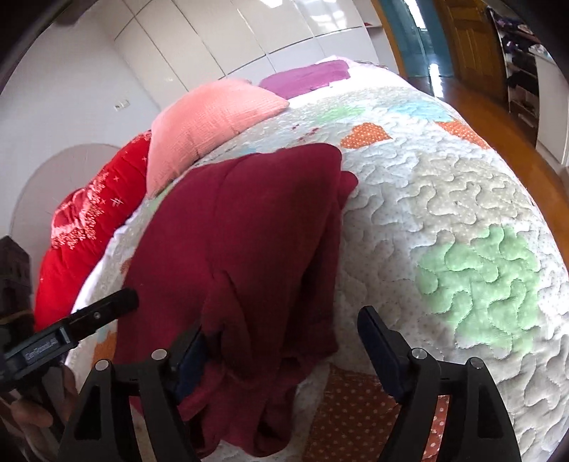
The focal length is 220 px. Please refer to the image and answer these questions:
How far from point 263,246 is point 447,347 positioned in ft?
0.378

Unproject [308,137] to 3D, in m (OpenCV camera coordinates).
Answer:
(0.033, -0.164, 0.281)

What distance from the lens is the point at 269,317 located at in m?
0.105

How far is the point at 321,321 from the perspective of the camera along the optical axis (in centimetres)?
11.9

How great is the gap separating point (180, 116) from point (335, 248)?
21.11 inches

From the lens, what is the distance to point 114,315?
126 mm

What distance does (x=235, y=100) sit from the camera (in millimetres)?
416

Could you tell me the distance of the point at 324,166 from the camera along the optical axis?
135 millimetres

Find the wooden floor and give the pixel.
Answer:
(516,135)

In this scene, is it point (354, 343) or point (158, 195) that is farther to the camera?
point (158, 195)

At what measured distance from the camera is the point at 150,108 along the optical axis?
1597 millimetres

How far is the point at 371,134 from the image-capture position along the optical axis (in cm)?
22.3

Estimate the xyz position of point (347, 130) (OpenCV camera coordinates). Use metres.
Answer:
(0.081, -0.160, 0.249)

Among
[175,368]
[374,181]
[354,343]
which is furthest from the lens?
[374,181]

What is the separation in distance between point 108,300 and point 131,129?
2.169 meters

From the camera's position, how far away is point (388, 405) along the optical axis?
3.21 inches

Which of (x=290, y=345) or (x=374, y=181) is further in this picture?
(x=374, y=181)

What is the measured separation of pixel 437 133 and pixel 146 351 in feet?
1.146
